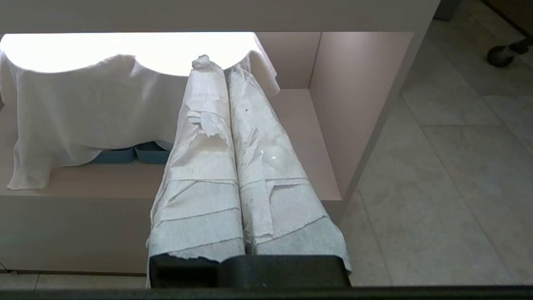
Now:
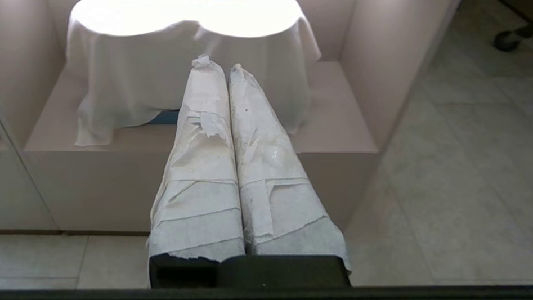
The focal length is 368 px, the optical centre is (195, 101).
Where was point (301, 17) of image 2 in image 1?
[253, 50]
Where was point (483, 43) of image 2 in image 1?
[476, 57]
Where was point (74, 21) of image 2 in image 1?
[1, 56]
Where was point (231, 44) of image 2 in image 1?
[168, 82]
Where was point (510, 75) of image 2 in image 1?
[502, 93]
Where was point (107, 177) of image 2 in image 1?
[46, 221]
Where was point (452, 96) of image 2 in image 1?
[439, 117]
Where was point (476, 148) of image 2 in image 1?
[463, 176]
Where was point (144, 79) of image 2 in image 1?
[79, 118]
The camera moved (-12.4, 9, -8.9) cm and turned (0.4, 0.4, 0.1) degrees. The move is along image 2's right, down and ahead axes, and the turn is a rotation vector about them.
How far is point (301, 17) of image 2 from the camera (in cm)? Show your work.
In image 1: (253, 50)
Lens distortion: small
With the camera's turn undone = (253, 50) rotated by (-0.4, -0.4, -0.1) degrees = (250, 53)
Disparity in x = 250 - 301 = -51 px
Pixels from centre = 250 - 195 = 55 px
Depth = (focal length * move right - pixels from centre * move ahead) / disparity = (368 * (-12.4) - 55 * (-8.9)) / (-51) = (-4563.2 - (-489.5)) / (-51) = -4073.7 / (-51) = 79.9 cm
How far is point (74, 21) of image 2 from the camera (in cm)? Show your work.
In image 1: (1, 56)
Lens distortion: small
With the camera's turn undone = (1, 56) rotated by (-0.4, -0.4, -0.1) degrees = (-2, 59)
Disparity in x = -2 - 74 = -76 px
Pixels from centre = -2 - 195 = -197 px
Depth = (focal length * move right - pixels from centre * move ahead) / disparity = (368 * (-12.4) - (-197) * (-8.9)) / (-76) = (-4563.2 - 1753.3) / (-76) = -6316.5 / (-76) = 83.1 cm
